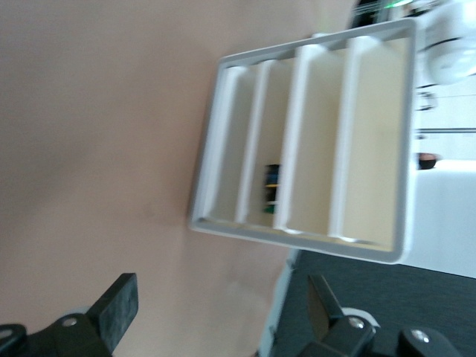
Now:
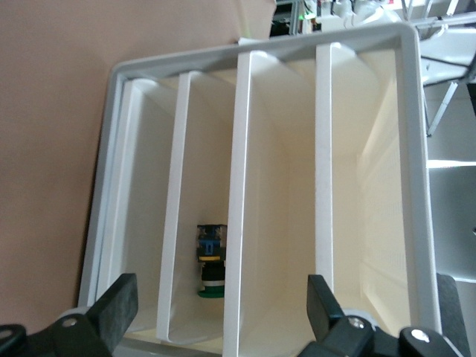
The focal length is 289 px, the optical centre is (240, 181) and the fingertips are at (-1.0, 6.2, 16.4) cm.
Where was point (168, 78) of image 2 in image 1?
[253, 65]
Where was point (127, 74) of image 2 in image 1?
[227, 64]
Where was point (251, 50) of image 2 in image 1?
[307, 45]
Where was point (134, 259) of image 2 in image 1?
[223, 185]
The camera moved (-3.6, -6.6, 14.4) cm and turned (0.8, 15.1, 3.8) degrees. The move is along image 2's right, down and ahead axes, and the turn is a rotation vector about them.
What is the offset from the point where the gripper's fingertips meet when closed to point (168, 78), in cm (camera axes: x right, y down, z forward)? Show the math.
Match in image 1: (253, 65)
Lens distortion: small
Without the rotation = (253, 65) rotated by (-0.8, -15.1, -3.8) degrees = (168, 69)
Disparity in y = 69 − 78 = -9 px, too small to triangulate
Depth by eye ≈ 30.6 cm
Right of the camera = (x − centre x) × depth / focal length = (168 − 240) × 30.6 / 289 = -7.6 cm
Down from the camera = (y − centre y) × depth / focal length = (78 − 181) × 30.6 / 289 = -10.9 cm
Offset = (right, down, depth) − fingertips = (-7.6, -10.9, 30.6) − (-1.0, 6.2, 16.4) = (-6.6, -17.1, 14.2) cm
Between the fingers? no
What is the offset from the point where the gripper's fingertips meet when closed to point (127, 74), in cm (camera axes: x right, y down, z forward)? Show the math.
Match in image 1: (227, 64)
Lens distortion: small
Without the rotation = (227, 64) rotated by (-0.8, -15.1, -3.8) degrees = (140, 67)
Disparity in x = 140 − 127 = 13 px
Pixels from centre = 140 − 240 = -100 px
Depth = (focal length × move right − pixels from centre × move ahead) / disparity = (289 × (-3.6) − (-100) × 14.4) / 13 = (-1040.4 − (-1440)) / 13 = 399.6 / 13 = 30.7 cm
Right of the camera = (x − centre x) × depth / focal length = (127 − 240) × 30.7 / 289 = -12.0 cm
Down from the camera = (y − centre y) × depth / focal length = (74 − 181) × 30.7 / 289 = -11.4 cm
Offset = (right, down, depth) − fingertips = (-12.0, -11.4, 30.7) − (-1.0, 6.2, 16.4) = (-11.0, -17.6, 14.3) cm
Between the fingers? no
